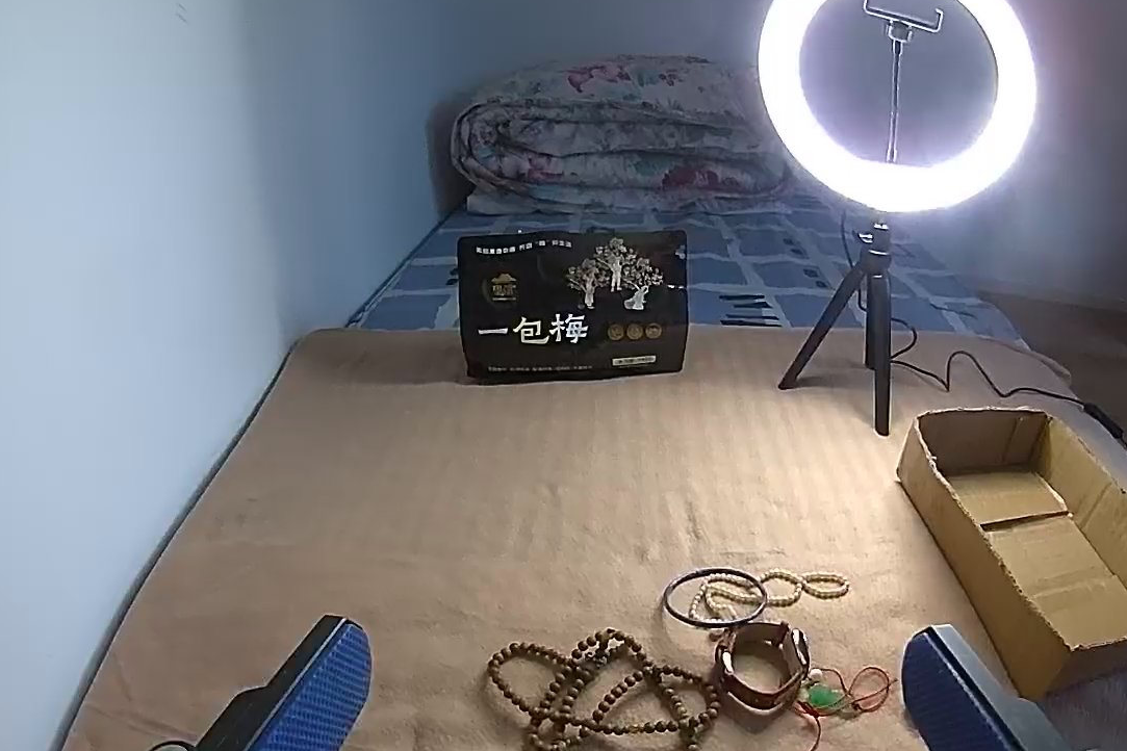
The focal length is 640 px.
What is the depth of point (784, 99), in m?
0.489
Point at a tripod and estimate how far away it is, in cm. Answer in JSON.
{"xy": [893, 78], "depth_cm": 46.5}
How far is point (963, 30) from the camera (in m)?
0.418
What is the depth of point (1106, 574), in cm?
41.7
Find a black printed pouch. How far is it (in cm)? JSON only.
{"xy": [574, 303], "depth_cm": 63.6}
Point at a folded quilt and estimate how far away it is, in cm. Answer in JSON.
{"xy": [617, 134], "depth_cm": 117.7}
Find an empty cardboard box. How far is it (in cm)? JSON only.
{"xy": [1051, 551], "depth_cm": 44.5}
